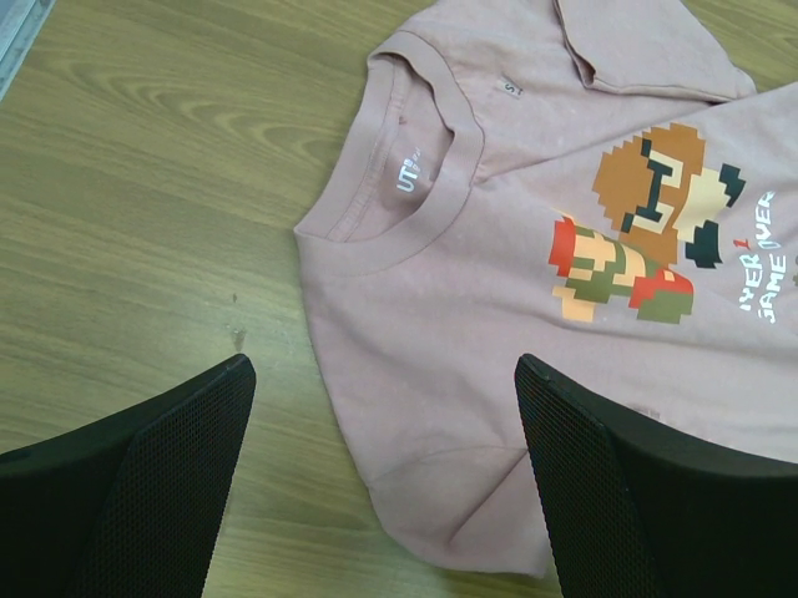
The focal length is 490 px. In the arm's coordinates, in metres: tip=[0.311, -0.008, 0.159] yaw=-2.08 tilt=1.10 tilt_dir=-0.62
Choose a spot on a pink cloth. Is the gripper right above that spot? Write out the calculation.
Pink cloth: at (564, 186)
Spot straight below the gripper: (340, 388)
Gap right in the picture ~ 0.146 m
Gap up in the picture ~ 0.136 m
Picture right, in the arm's axes = (cos(yaw), sin(yaw)) = (cos(-2.08), sin(-2.08)) = (-0.487, -0.873)
Picture up, in the arm's axes = (-sin(yaw), cos(yaw)) = (0.873, -0.487)
Move = gap right * picture right + gap up * picture up = 0.146 * (-0.487, -0.873) + 0.136 * (0.873, -0.487) = (0.048, -0.194) m
Target = tip + move = (0.311, -0.008) + (0.048, -0.194) = (0.359, -0.202) m
Length of the move = sqrt(0.048**2 + (-0.194)**2) = 0.200 m
Lined up (within 0.02 m)? 0.200 >= 0.02, so no
